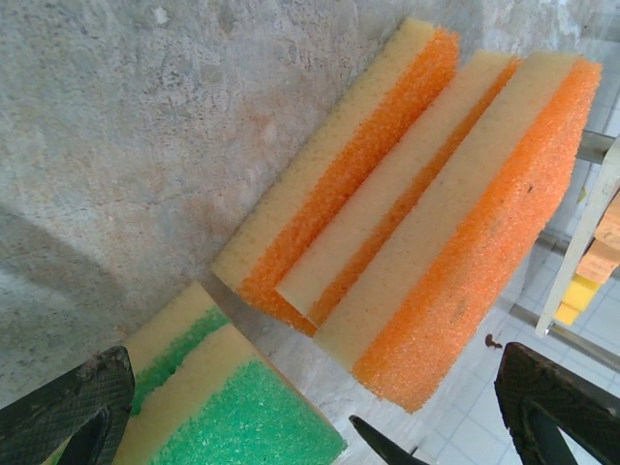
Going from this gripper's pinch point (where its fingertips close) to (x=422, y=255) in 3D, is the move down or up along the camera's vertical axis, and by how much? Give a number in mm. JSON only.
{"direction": "up", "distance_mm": 27}

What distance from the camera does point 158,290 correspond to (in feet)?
0.38

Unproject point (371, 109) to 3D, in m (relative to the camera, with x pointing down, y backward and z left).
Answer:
(-0.041, -0.126, -0.021)

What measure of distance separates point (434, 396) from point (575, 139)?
504mm

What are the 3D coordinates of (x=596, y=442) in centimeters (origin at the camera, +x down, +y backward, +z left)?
(3.5, -6.3, -4.8)

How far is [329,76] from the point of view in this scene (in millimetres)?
125

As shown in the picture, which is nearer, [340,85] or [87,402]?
[87,402]

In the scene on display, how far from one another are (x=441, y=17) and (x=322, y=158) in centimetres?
8.5

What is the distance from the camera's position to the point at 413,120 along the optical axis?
0.13 metres

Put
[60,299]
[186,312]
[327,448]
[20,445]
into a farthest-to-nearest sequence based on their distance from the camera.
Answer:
[327,448], [186,312], [60,299], [20,445]

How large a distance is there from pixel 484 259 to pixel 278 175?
71 mm

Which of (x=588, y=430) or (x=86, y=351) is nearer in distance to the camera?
(x=588, y=430)

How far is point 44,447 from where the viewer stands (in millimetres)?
65

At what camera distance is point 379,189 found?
123mm

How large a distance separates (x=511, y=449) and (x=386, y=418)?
0.49 metres

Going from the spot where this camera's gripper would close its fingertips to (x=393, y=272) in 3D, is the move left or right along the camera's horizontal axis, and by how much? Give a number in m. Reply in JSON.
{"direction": "right", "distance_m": 0.022}

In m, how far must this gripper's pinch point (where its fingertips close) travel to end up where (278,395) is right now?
0.03

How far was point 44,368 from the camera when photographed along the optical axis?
9.9cm

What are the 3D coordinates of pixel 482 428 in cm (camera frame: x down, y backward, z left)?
(38.5, -74.6, -34.5)

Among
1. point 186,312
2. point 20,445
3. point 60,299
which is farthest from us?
point 186,312

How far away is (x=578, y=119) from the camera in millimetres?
120

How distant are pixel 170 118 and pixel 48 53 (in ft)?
0.09

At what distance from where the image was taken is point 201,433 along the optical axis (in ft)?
0.33

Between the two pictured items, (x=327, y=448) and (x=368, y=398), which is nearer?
(x=327, y=448)

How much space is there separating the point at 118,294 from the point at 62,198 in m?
0.03

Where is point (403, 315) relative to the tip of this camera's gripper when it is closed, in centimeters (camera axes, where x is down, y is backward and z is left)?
(-1.2, -0.2, -2.3)

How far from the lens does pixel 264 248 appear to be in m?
0.12
